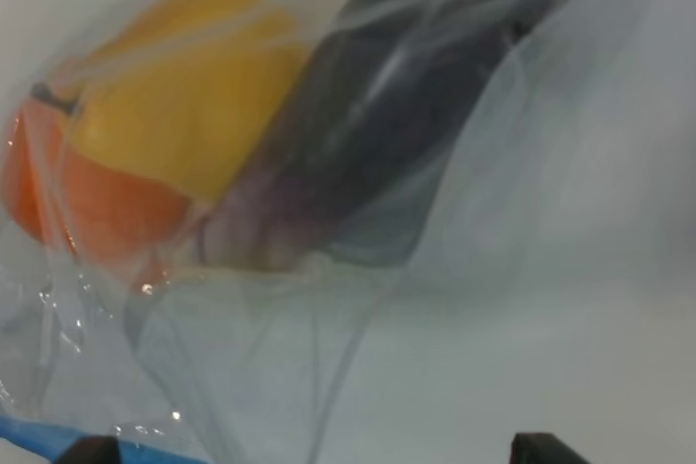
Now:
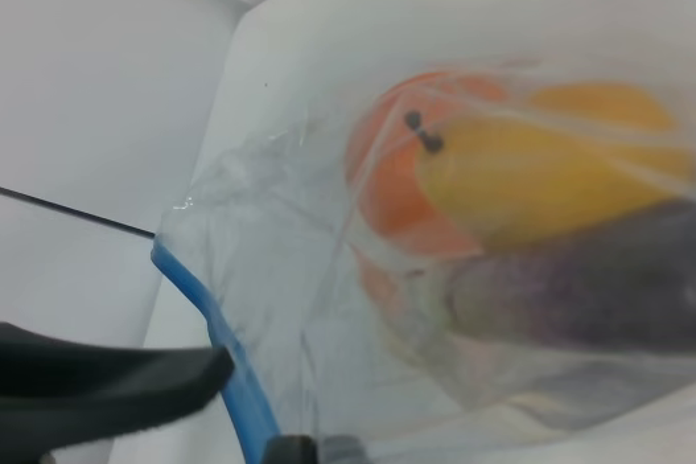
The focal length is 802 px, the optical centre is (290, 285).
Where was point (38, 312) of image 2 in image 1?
out of view
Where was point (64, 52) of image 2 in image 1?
out of view
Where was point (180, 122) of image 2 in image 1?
out of view
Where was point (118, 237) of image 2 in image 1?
out of view
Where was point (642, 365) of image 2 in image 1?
[291, 287]
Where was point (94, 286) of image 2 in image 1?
out of view
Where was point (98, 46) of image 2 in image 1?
out of view
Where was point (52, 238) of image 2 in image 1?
out of view
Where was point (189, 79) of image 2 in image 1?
out of view
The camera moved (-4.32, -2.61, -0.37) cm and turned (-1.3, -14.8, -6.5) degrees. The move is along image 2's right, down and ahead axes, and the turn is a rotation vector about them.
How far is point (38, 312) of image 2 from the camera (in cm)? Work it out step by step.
Same point in image 1: out of view, so can't triangulate
Estimated depth ≈ 76.8 cm
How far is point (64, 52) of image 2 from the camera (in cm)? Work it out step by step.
Same point in image 1: out of view, so can't triangulate
Estimated depth ≈ 72.2 cm
